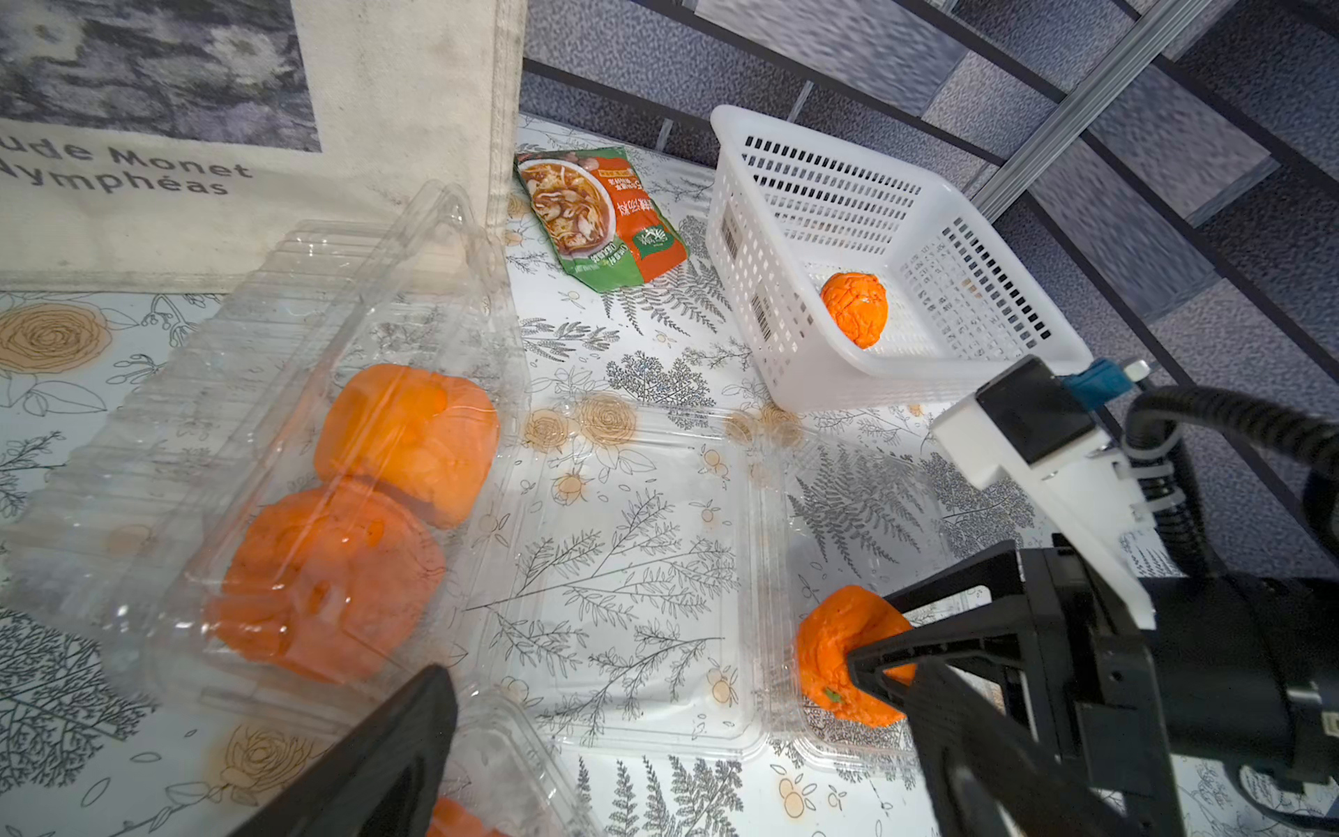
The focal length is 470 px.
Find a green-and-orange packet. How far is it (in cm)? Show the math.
Position in the image: (611, 234)
Edge pixels: (569, 150), (638, 284)
Span in the image = √((638 − 569)² + (284 − 150)²) = 151 px
Actual span ≈ 12.9 cm
Distance from the camera = focal length × actual span / span in the image = 470 × 12.9 / 151 = 40.2 cm
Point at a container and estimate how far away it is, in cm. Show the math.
Position in the image: (616, 608)
Edge pixels: (487, 563), (760, 582)
Span in the image = √((760 − 487)² + (582 − 563)²) = 274 px
Actual span ≈ 15.9 cm
Distance from the camera = focal length × actual span / span in the image = 470 × 15.9 / 274 = 27.3 cm
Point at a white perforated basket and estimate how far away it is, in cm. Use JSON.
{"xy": [820, 207], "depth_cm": 48.7}
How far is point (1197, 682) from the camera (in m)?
0.142
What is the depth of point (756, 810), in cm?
22.8
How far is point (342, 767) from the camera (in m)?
0.067
